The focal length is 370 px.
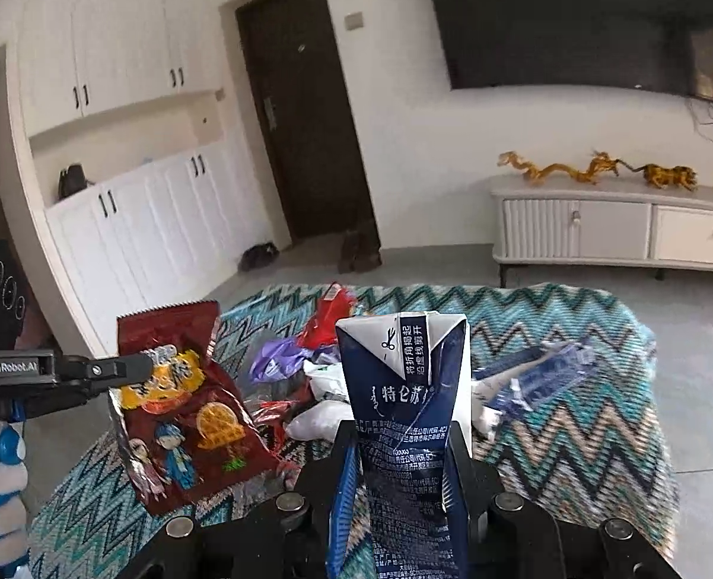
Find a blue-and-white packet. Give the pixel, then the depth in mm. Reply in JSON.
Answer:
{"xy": [534, 381], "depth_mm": 267}

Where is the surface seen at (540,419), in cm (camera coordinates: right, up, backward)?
(14.8, -10.2, -25.6)

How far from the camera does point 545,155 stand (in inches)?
51.57

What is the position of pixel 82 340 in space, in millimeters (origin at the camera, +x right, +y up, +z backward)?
(-1416, -195, -1481)

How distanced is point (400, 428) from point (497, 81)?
1541 mm

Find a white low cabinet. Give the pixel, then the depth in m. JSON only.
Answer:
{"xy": [659, 232], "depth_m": 1.014}

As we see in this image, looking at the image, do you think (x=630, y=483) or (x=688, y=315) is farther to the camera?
(x=688, y=315)

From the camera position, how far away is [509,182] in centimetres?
131.0

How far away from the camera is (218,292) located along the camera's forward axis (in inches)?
90.19

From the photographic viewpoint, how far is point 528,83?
3.910 ft

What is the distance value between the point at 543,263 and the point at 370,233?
102.2cm

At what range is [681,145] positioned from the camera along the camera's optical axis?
101.2cm

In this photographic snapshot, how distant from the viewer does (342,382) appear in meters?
0.305

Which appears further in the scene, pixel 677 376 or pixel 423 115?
pixel 423 115

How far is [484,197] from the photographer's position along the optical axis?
4.993 ft

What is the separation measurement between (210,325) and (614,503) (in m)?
0.290

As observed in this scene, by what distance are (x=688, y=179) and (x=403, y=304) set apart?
142.5 centimetres

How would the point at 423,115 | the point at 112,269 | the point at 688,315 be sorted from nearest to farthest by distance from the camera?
the point at 688,315 → the point at 423,115 → the point at 112,269

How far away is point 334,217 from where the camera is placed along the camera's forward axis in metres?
2.638

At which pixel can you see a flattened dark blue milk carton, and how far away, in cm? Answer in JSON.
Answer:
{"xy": [416, 446], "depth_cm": 9.6}
